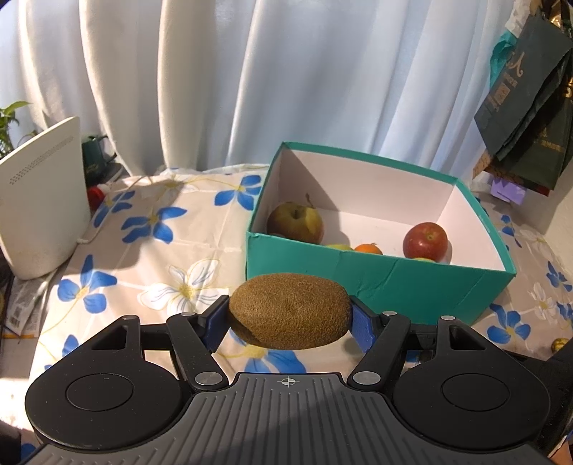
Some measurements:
To place the teal box at pixel (367, 199) at the brown kiwi, which direction across the image would it travel, left or right?
Left
On screen, is the brown kiwi positioned down or up compared with the teal box at pixel (367, 199)?
Down
Would getting the brown kiwi to the red apple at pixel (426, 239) involve moving it closer to the camera or farther from the camera?
Farther
Say right or left: which way should the red apple move to be centred horizontally in this photo?
Left
Depth from the camera, the teal box at pixel (367, 199) as reference: is the brown kiwi farther or closer?
Closer
If the robot picked up the brown kiwi, which way would it have to carry it in the image to reach the red apple, down or up?
Up
